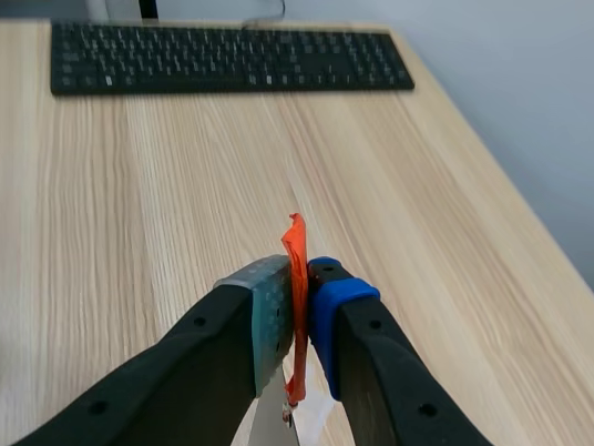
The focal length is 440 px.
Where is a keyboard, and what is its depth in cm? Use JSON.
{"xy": [226, 58], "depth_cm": 50.5}
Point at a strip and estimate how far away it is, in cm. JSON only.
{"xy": [298, 300], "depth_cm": 12.3}
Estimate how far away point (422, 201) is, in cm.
45.1
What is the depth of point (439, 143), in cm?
51.0
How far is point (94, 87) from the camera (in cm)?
43.8
